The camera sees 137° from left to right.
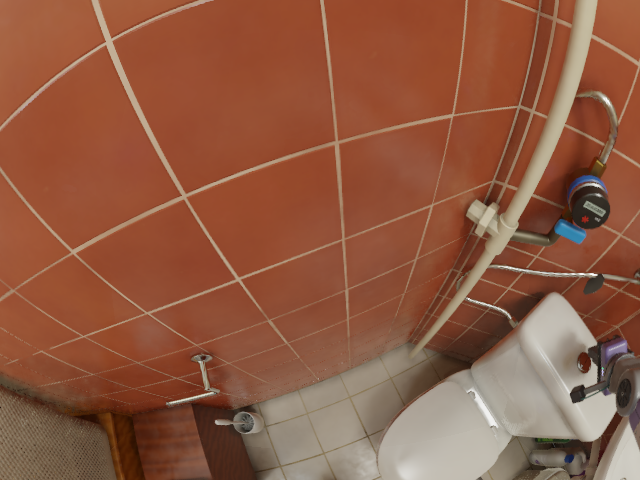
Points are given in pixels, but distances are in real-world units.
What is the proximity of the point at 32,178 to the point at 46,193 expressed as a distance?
0.02 metres

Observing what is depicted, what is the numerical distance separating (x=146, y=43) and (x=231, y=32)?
6.0 centimetres

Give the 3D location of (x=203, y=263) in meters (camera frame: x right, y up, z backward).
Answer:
(-0.137, -0.028, -0.295)

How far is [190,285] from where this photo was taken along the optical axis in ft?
1.03

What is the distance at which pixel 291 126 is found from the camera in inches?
8.46

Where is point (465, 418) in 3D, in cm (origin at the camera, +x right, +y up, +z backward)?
(43.2, -53.0, -59.0)

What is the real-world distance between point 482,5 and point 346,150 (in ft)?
0.74

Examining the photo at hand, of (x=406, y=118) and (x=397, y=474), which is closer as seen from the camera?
(x=406, y=118)

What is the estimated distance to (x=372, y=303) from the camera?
58.7 centimetres

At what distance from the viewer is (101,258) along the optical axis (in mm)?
225

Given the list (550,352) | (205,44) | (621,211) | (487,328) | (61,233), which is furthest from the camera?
(487,328)

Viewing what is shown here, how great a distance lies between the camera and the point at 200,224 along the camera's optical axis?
0.25m

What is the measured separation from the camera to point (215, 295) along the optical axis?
1.143 feet

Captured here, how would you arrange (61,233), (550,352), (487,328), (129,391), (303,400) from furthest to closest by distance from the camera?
(303,400) → (487,328) → (129,391) → (550,352) → (61,233)

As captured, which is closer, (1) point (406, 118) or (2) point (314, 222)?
(1) point (406, 118)

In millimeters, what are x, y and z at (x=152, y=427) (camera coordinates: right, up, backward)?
(-610, -683, -672)

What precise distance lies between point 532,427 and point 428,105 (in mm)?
810

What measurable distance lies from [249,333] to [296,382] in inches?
24.65

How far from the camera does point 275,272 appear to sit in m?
0.36

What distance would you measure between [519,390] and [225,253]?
734 millimetres

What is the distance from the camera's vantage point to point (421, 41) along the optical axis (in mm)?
186

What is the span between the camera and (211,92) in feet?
0.55

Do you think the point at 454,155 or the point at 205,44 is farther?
the point at 454,155
